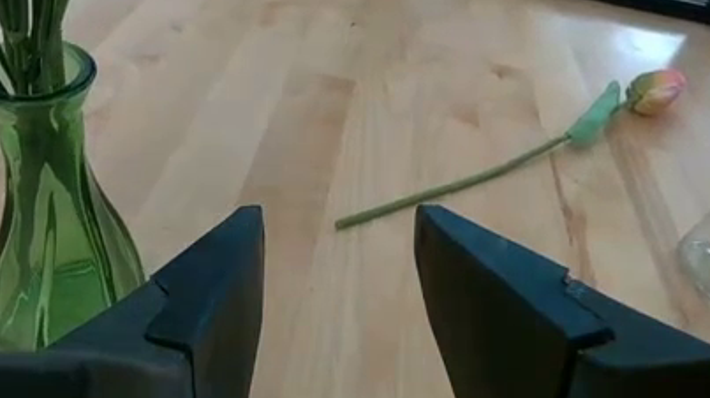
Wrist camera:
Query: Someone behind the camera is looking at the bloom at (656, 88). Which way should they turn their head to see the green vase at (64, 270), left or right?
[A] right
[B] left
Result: B
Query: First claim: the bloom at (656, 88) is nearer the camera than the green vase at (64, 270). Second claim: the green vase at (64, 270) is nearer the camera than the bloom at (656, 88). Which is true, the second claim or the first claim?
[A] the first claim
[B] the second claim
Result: B
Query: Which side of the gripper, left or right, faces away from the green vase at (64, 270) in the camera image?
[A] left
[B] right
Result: B
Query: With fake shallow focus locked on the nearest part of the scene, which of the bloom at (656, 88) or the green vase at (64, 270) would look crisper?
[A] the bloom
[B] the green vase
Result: B
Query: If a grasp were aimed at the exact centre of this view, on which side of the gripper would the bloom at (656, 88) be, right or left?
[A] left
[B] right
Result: B
